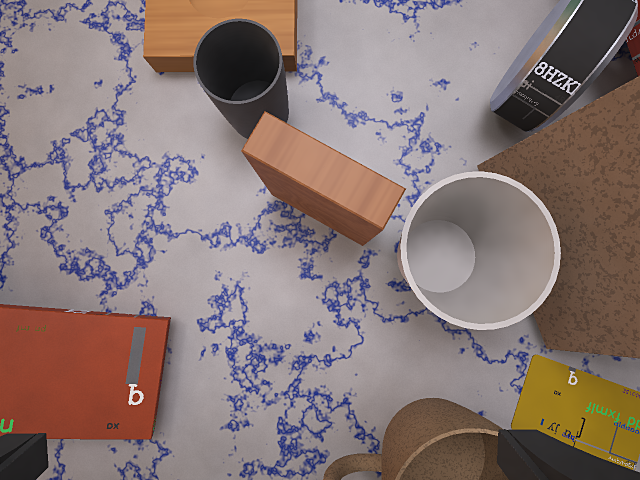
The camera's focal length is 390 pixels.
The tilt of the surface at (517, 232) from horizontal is 81 degrees.
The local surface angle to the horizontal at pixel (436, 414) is 84 degrees.
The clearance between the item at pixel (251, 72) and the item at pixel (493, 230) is 10.1 cm.
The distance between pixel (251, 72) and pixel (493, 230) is 19.4 cm.
